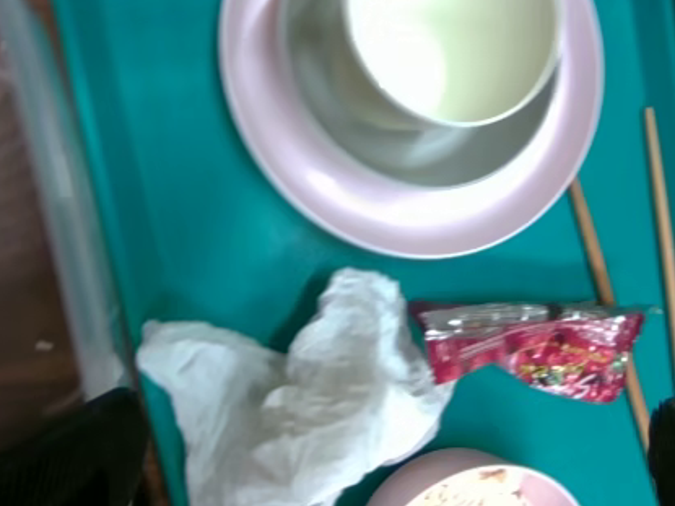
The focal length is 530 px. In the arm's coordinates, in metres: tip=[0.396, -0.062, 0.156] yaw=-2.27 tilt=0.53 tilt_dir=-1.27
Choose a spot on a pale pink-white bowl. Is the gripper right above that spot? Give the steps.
Pale pink-white bowl: at (436, 466)
Spot straight below the gripper: (294, 293)
Error right in the image ≈ 0.067 m
Error up in the image ≈ -0.085 m
Image right, in the arm's axes = (cos(yaw), sin(yaw)) = (cos(-2.27), sin(-2.27)) = (-0.644, -0.765)
Image up, in the arm's axes = (-sin(yaw), cos(yaw)) = (0.765, -0.644)
Move = error right * image right + error up * image up = 0.067 * (-0.644, -0.765) + (-0.085) * (0.765, -0.644) = (-0.108, 0.003) m
Goal = tip + move = (0.396, -0.062) + (-0.108, 0.003) = (0.288, -0.059) m
Distance to move = sqrt((-0.108)^2 + 0.003^2) = 0.108 m
Lined up (within 0.02 m)? 0.108 >= 0.02, so no
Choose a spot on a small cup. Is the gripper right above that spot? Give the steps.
Small cup: at (448, 8)
Spot straight below the gripper: (294, 293)
Error right in the image ≈ 0.038 m
Error up in the image ≈ 0.104 m
Image right, in the arm's axes = (cos(yaw), sin(yaw)) = (cos(-2.27), sin(-2.27)) = (-0.644, -0.765)
Image up, in the arm's axes = (-sin(yaw), cos(yaw)) = (0.765, -0.644)
Move = error right * image right + error up * image up = 0.038 * (-0.644, -0.765) + 0.104 * (0.765, -0.644) = (0.055, -0.096) m
Goal = tip + move = (0.396, -0.062) + (0.055, -0.096) = (0.451, -0.158) m
Distance to move = sqrt(0.055^2 + (-0.096)^2) = 0.111 m
Lined up (within 0.02 m)? 0.111 >= 0.02, so no
